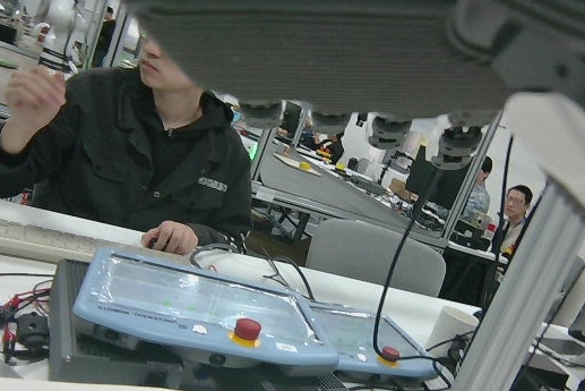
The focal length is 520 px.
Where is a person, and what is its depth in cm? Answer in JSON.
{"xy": [123, 156], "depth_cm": 116.3}
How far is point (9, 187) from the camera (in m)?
1.002
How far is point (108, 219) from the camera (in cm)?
116.8
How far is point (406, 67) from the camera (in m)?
0.093
